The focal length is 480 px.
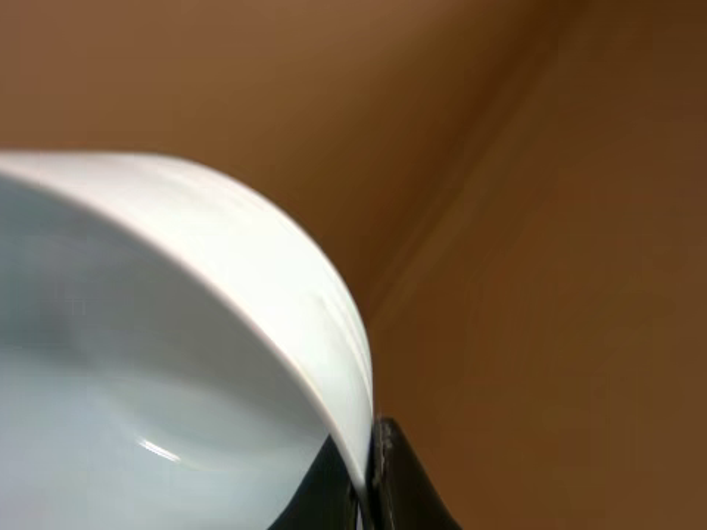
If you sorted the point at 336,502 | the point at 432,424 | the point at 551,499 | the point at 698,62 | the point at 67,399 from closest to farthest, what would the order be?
1. the point at 336,502
2. the point at 67,399
3. the point at 698,62
4. the point at 551,499
5. the point at 432,424

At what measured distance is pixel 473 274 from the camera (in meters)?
0.532

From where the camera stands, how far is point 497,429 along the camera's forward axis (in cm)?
51.9

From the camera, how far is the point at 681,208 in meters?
0.428

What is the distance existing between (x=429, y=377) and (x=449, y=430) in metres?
0.064

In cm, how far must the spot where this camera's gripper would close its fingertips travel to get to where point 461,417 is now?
48.2

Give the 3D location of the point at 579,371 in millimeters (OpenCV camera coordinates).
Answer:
(228, 108, 475)

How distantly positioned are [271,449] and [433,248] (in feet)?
1.458

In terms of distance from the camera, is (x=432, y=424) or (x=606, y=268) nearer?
(x=606, y=268)

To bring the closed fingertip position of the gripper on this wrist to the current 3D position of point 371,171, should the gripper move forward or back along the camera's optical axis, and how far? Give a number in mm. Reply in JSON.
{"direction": "forward", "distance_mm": 320}

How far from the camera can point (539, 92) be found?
19.25 inches

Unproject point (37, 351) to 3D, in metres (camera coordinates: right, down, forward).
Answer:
(-0.081, 0.022, 0.123)

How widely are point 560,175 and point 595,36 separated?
0.140 metres

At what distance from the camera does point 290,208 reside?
365 millimetres

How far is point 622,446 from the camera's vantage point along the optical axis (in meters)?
0.454

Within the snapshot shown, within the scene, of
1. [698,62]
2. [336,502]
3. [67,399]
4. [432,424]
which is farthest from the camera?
[432,424]

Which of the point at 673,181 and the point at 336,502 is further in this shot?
the point at 673,181

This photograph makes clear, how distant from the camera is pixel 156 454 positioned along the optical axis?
0.439ft

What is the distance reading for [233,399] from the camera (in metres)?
0.131

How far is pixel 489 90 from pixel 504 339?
0.855 feet

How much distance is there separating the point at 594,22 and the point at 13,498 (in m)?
0.561

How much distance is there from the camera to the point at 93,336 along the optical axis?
129 mm

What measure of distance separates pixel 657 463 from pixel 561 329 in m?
0.147

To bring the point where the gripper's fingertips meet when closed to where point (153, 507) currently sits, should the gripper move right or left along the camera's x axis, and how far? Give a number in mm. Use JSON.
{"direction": "left", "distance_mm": 55}

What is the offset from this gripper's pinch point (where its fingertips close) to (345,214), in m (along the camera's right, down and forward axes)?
(-0.009, -0.080, 0.333)

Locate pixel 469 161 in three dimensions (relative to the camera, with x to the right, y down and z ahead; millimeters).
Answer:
(126, -113, 515)

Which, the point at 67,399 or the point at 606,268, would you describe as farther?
the point at 606,268
